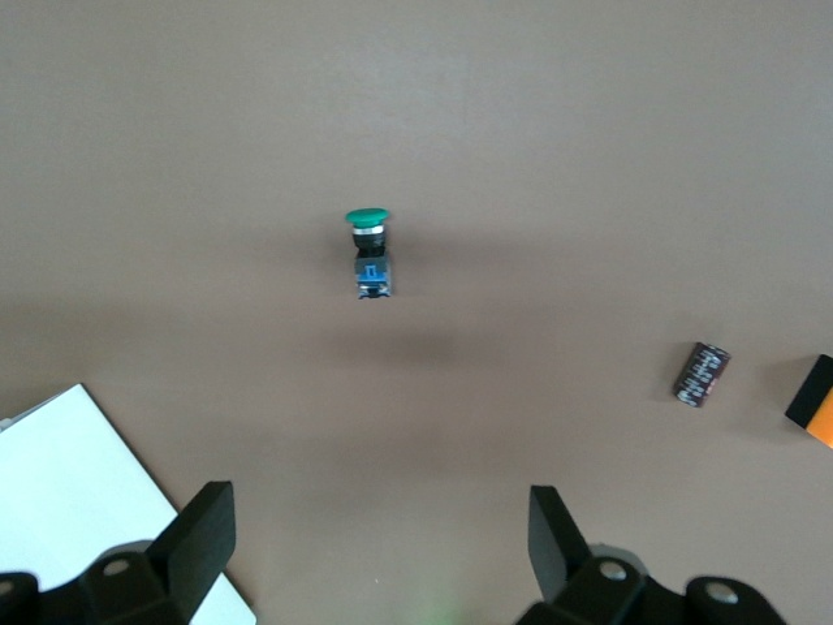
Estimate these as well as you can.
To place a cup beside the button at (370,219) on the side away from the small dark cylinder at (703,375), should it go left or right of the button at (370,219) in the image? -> left
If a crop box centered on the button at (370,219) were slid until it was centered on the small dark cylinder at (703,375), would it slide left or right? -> right
